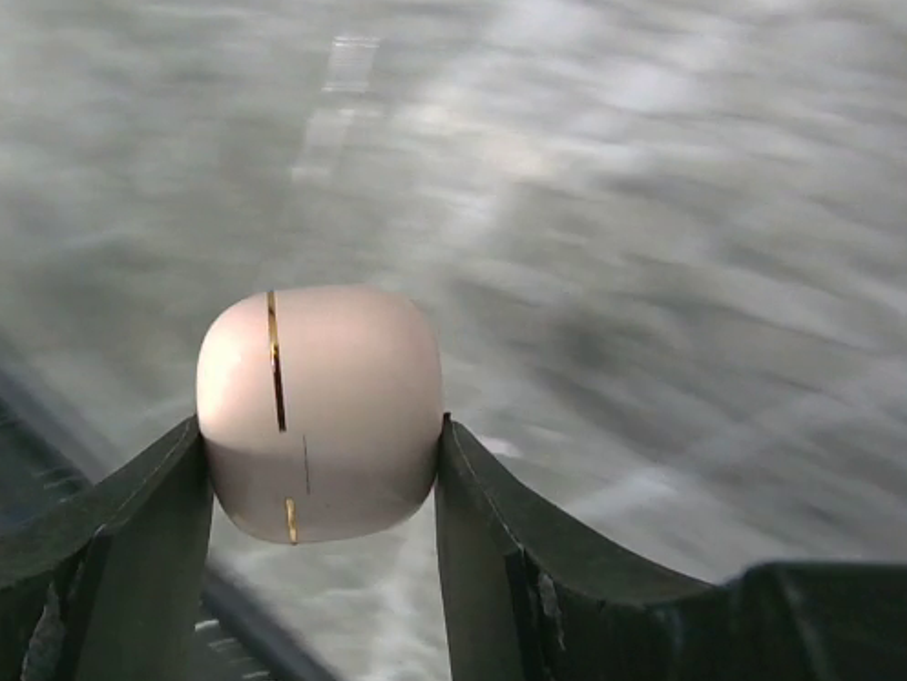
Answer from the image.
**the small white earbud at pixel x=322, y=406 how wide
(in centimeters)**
4.3

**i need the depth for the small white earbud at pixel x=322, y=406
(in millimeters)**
122

